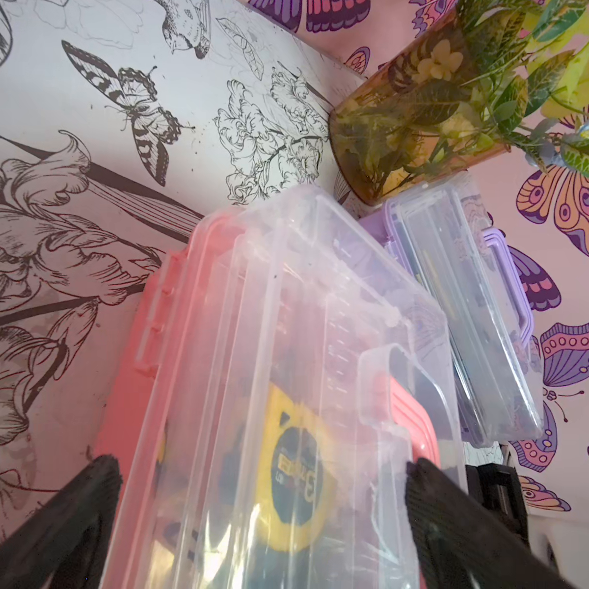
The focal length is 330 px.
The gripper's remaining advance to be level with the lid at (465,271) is 228 mm.
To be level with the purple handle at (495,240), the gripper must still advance 282 mm.
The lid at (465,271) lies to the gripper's right.
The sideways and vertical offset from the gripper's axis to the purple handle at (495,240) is 252 mm to the right and 31 mm down.
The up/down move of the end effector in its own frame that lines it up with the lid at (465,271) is 41 mm down.
